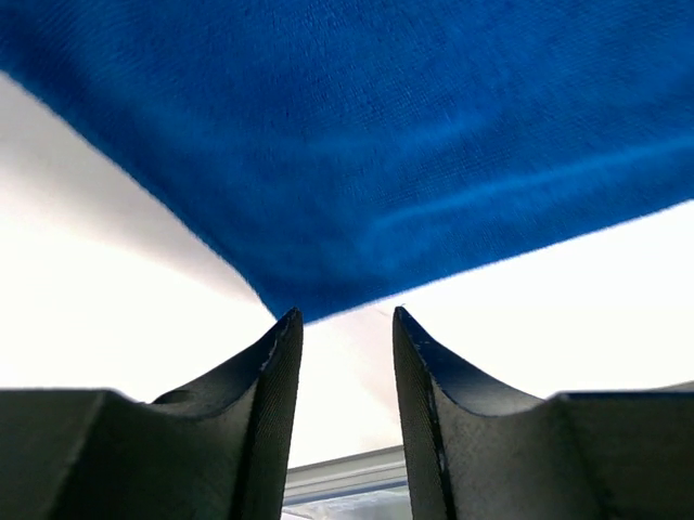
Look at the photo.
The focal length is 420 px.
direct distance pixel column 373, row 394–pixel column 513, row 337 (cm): 10
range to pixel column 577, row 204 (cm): 14
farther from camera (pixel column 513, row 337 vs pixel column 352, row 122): pixel column 513, row 337
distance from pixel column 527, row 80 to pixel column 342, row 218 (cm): 7
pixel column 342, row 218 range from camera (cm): 14
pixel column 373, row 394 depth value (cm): 26
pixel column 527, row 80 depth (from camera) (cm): 11
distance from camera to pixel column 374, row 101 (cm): 11
